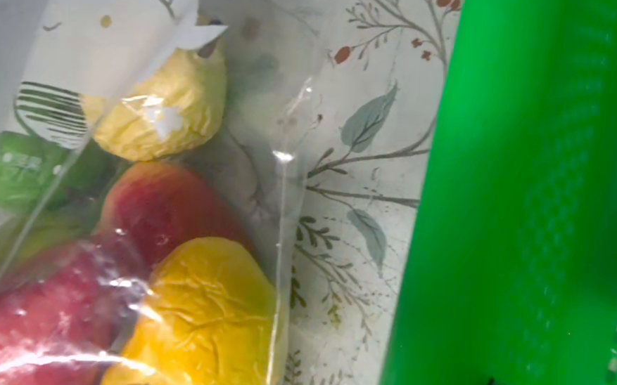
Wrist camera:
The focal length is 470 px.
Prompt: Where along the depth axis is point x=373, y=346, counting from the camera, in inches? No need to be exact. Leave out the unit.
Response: 8

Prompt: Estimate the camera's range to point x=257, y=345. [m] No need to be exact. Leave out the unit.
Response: 0.16

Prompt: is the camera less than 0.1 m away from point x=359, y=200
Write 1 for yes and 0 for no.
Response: 0

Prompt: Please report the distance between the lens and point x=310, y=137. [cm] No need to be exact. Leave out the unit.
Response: 21

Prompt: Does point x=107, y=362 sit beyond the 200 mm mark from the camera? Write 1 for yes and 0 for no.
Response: 0

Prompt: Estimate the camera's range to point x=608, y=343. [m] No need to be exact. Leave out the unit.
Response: 0.15

